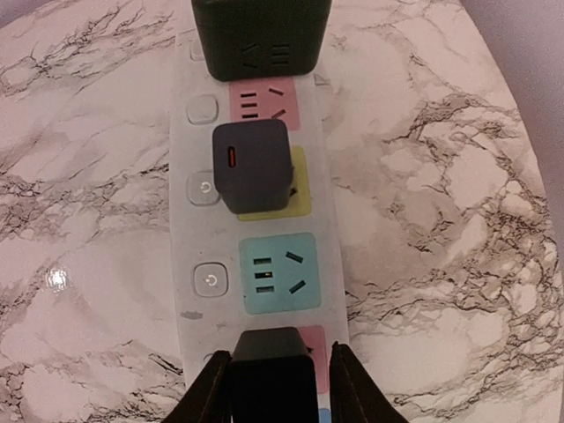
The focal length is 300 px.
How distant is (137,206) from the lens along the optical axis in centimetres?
16.8

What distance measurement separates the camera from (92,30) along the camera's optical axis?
0.196 m

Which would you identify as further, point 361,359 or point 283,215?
point 361,359

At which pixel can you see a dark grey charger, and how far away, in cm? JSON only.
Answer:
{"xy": [254, 168], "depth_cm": 10.2}

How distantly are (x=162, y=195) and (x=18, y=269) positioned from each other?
0.125 metres

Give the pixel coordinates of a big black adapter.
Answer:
(262, 36)

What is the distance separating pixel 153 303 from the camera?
0.157m

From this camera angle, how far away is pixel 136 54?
190 mm

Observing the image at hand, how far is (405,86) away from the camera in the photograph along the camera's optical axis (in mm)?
187

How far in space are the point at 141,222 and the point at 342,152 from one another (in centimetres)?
12.6

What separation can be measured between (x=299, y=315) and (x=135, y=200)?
11.7 cm

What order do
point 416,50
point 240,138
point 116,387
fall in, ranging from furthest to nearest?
point 416,50 > point 116,387 > point 240,138

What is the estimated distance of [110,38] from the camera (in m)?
0.193

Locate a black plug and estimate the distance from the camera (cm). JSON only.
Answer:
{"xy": [271, 383], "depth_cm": 7.5}

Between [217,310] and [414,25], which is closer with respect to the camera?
[217,310]

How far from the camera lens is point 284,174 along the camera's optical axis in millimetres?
102

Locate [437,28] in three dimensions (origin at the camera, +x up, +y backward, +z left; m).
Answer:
(0.153, -0.201, -0.138)

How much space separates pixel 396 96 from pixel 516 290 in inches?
6.34

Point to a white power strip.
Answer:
(189, 265)

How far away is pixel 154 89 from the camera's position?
0.601ft

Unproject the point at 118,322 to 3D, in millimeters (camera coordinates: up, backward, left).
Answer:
(-66, -154, 92)
